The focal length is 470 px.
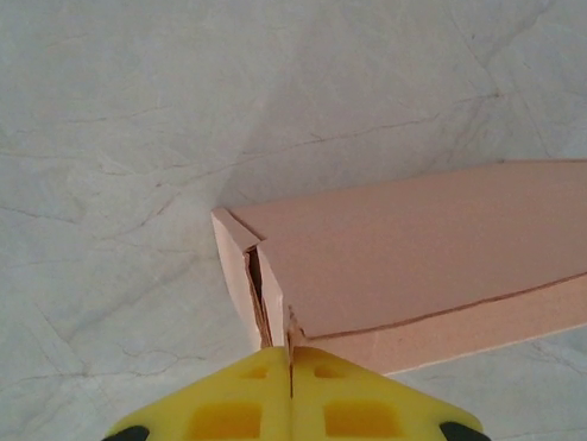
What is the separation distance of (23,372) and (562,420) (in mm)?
283

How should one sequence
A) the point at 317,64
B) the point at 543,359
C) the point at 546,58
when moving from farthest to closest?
the point at 543,359 → the point at 546,58 → the point at 317,64

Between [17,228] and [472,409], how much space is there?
9.51 inches

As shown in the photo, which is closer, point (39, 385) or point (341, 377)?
point (341, 377)

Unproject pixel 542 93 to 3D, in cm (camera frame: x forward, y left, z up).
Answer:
(24.2, -13.1, 6.7)

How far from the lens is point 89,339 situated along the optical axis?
0.203m

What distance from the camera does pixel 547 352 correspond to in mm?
263

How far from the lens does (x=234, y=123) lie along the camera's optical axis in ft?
0.675

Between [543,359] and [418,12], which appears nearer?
[418,12]

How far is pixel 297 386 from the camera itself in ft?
0.245

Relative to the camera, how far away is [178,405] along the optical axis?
69 millimetres

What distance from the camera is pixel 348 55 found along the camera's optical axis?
0.214 meters

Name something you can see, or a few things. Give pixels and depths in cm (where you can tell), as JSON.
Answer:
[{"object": "paper box", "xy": [449, 257]}, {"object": "table", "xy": [93, 89], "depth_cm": 19.0}]

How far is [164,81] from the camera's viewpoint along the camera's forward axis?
0.196m

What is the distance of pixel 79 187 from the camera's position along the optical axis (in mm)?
194

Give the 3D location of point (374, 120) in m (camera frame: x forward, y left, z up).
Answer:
(0.221, -0.039, 0.048)

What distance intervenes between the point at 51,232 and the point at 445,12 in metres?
0.207

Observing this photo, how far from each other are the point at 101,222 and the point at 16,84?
0.065 m
